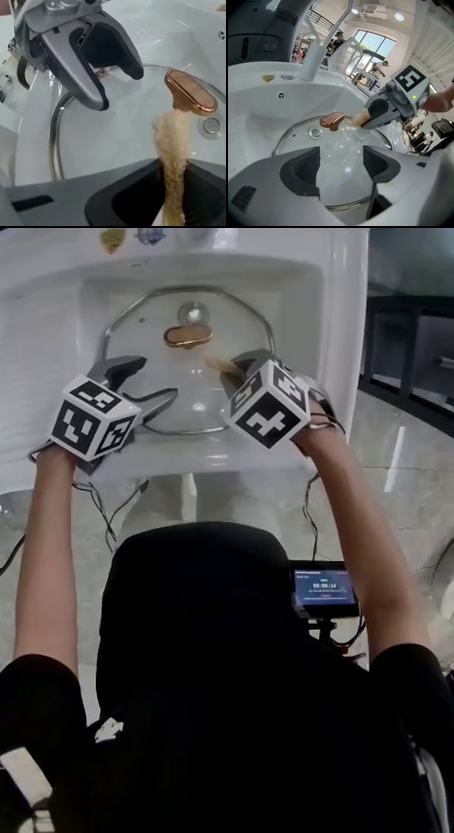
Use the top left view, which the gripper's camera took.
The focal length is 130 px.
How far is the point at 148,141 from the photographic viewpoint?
282mm

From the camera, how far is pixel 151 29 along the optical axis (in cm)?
29.0

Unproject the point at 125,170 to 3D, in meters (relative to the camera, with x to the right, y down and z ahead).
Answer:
(0.006, 0.038, 0.088)

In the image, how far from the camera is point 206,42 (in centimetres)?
19.9

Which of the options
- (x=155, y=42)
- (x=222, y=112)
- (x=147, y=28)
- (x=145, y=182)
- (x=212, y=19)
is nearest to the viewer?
(x=145, y=182)

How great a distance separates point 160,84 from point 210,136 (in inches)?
6.79

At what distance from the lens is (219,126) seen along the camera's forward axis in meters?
0.21

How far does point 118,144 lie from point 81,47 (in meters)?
0.21

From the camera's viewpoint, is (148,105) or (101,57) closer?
(101,57)

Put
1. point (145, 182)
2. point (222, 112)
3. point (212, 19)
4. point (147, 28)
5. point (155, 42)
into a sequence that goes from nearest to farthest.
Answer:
point (145, 182) < point (212, 19) < point (222, 112) < point (155, 42) < point (147, 28)

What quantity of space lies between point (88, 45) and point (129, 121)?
190 millimetres

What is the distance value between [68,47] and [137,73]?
101 millimetres

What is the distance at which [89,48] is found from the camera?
199mm

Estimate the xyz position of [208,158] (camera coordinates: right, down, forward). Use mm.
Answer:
(169, 96, 200)

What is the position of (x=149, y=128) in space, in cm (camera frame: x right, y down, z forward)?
(8.0, 3.8, 29.1)

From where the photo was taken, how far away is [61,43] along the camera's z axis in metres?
0.13

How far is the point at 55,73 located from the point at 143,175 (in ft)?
0.41

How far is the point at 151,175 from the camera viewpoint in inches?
3.21

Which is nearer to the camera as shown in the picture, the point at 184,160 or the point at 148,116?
the point at 184,160

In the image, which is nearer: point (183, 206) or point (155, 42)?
point (183, 206)

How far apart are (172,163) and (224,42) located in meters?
0.23

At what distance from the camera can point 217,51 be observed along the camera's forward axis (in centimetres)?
18.2

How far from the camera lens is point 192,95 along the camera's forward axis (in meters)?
0.12
